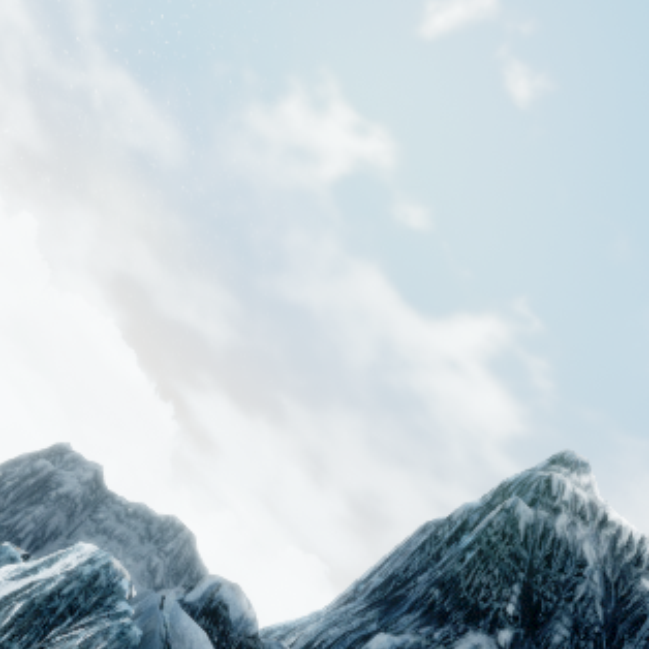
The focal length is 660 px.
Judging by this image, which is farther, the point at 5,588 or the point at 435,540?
the point at 435,540

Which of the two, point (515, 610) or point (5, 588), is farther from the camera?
point (515, 610)

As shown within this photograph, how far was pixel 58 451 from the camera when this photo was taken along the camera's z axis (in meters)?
42.7

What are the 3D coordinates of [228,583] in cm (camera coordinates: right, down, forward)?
(-254, 599, 1699)

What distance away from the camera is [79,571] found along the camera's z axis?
18.9 ft

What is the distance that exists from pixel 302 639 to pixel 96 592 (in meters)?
16.7

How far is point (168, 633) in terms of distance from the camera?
5598 mm

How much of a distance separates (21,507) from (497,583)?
1016 inches

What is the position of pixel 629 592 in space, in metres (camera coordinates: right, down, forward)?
(8.29, 7.29, 22.93)

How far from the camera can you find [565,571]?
73.1 feet

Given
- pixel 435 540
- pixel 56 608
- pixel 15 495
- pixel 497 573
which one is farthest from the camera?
pixel 15 495

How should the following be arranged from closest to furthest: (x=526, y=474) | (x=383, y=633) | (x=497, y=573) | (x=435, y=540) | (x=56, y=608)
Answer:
(x=56, y=608) → (x=383, y=633) → (x=497, y=573) → (x=435, y=540) → (x=526, y=474)

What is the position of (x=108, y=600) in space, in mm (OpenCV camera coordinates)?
(-1848, 2219, 5699)

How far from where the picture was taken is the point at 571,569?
22.4 metres

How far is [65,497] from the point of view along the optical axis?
3722cm

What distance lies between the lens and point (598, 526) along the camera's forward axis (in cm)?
2460

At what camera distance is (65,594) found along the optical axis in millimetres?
5548

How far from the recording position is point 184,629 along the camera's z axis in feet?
19.1

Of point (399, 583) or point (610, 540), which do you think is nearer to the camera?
point (399, 583)

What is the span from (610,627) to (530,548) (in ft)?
8.14

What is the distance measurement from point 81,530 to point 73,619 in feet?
115

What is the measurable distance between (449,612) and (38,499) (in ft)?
81.4

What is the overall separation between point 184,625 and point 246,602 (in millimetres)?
12025
